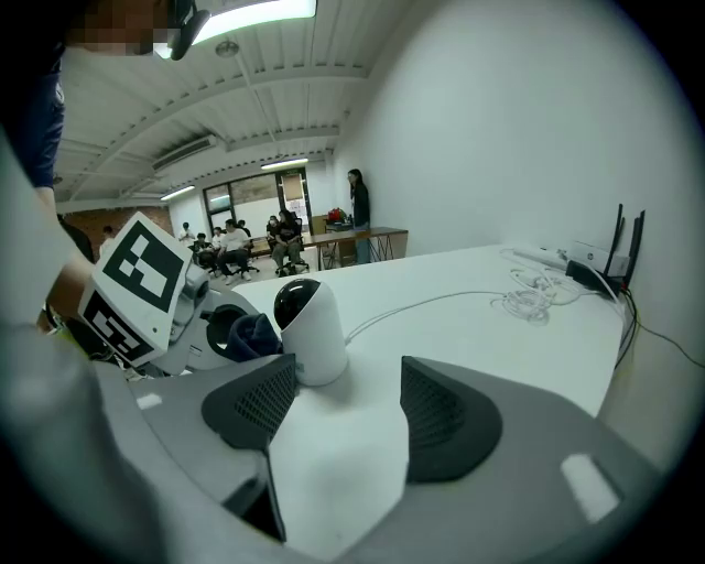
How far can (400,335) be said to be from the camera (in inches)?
9.28

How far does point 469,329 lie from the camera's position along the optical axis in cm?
21.4

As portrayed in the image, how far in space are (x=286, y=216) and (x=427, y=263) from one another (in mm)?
2988

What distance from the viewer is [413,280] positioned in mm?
409

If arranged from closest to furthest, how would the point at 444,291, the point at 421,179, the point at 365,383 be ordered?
1. the point at 365,383
2. the point at 444,291
3. the point at 421,179

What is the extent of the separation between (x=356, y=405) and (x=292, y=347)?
0.088 m

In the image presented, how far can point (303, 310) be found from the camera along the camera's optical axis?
145mm

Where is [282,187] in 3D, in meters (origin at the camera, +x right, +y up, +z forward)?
(-1.893, 2.508, 4.130)

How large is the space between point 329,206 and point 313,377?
15.755 feet

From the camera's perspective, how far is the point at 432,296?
1.056 feet

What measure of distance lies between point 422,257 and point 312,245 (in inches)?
41.75

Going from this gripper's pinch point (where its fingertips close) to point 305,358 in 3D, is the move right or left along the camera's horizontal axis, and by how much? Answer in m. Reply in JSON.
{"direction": "left", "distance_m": 0.039}

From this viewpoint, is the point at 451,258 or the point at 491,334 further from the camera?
the point at 451,258

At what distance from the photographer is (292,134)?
277.3 centimetres

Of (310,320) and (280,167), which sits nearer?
(310,320)

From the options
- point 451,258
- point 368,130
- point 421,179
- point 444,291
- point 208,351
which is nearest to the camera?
point 208,351

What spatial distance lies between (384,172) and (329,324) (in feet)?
6.449

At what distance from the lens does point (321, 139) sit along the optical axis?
324.8 cm

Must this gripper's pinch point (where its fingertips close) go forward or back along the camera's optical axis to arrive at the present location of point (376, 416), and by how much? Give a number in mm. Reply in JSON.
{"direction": "forward", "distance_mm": 25}

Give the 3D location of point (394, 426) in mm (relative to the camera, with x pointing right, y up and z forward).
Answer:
(40, -136, 119)

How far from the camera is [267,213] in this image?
4.256m

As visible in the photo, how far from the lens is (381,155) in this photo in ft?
5.354

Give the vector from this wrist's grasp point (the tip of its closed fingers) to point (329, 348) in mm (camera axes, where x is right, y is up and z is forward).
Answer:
(-15, -21, 58)

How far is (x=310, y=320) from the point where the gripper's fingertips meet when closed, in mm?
53

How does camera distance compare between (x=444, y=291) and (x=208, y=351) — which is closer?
(x=208, y=351)

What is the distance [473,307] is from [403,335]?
0.148 m

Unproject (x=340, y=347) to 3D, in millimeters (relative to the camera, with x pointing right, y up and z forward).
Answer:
(-11, -79, 179)
